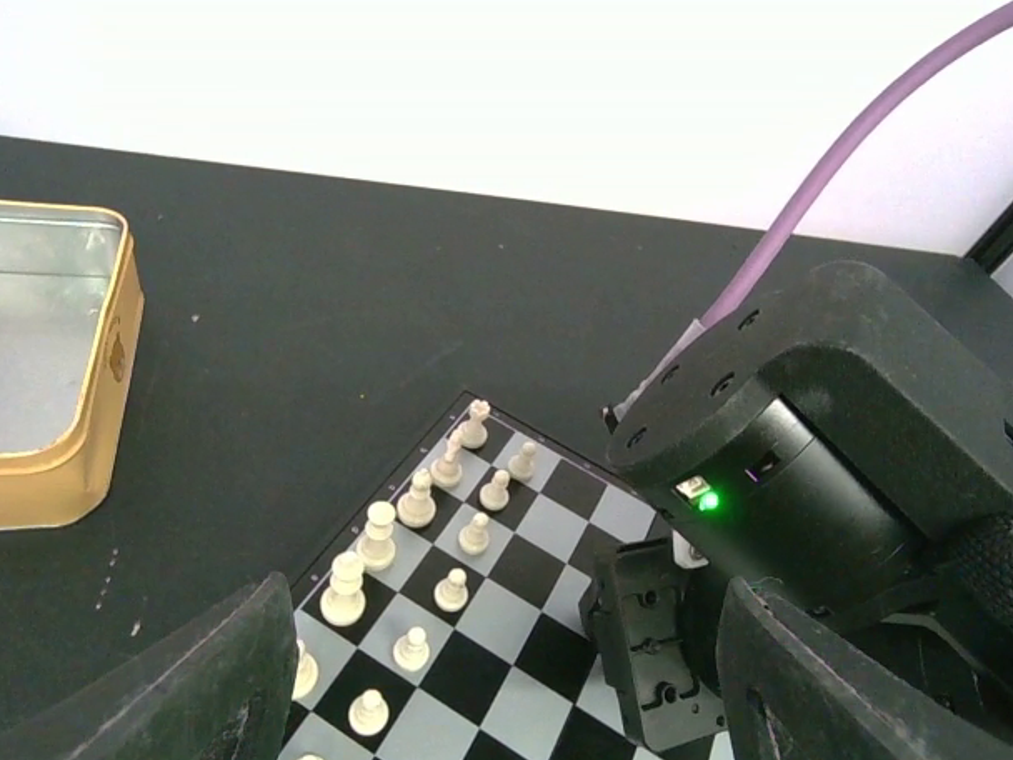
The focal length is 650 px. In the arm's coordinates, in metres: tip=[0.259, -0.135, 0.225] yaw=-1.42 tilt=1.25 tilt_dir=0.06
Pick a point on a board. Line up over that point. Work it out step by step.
Board: at (508, 709)
Going straight down, the gripper lands: below the image
Gap right in the image: about 0.054 m
Gap up in the image: about 0.060 m
Image right, in the arm's axes = (cos(yaw), sin(yaw)) = (cos(-1.42), sin(-1.42)) = (0.150, -0.989)
Image up, in the arm's axes = (-sin(yaw), cos(yaw)) = (0.989, 0.150)
Move = gap right * image right + gap up * image up = 0.054 * (0.150, -0.989) + 0.060 * (0.989, 0.150) = (0.067, -0.044) m
New position = tip + move = (0.259, -0.135) + (0.067, -0.044) = (0.326, -0.179) m
Length of the move = sqrt(0.067^2 + (-0.044)^2) = 0.080 m
Lined up before moving (within 0.02 m)? 0.080 >= 0.02, so no
